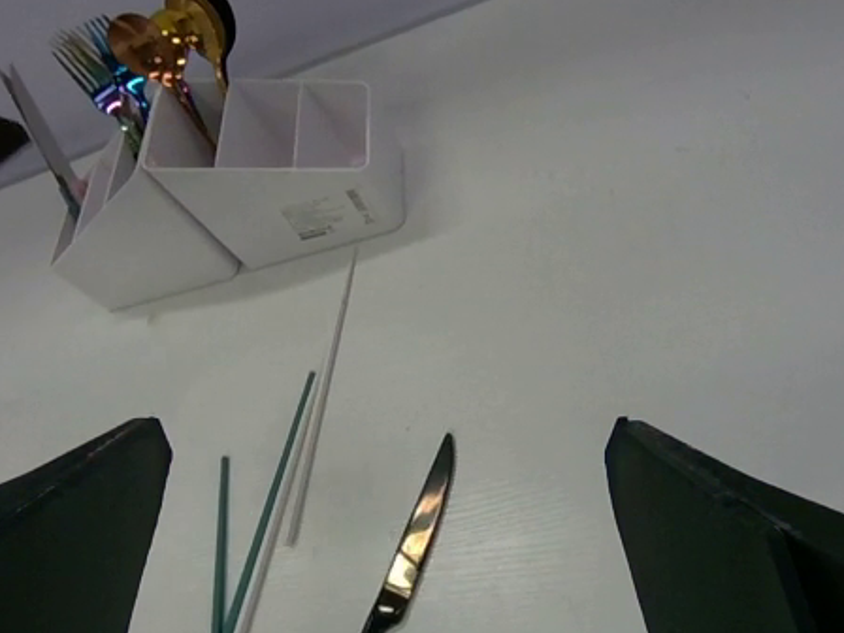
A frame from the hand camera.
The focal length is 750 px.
Prompt: If a right-to-left scan line sweeps across the photo, does it pass the gripper after or before the white stick seen at [326, 373]?
Response: before

Prompt: Should someone push the thin teal chopstick seen at [268, 505] leftward, as the camera sees it, to bring it within the gripper's reach?
Response: no

Prompt: When listing objects in order starting from the image's left edge, does the white stick seen at [326, 373] come after or before the gripper?
Response: before

Prompt: Suppose the image is a map with north at the top. Is the thin teal chopstick seen at [268, 505] north of the white stick seen at [326, 373]?
Response: no

Prompt: Pushing the dark knife seen at [411, 556] in a straight line until it touches the thin teal chopstick seen at [268, 505]: which way does the dark knife seen at [411, 556] travel in the camera's view, left or right?
Response: left

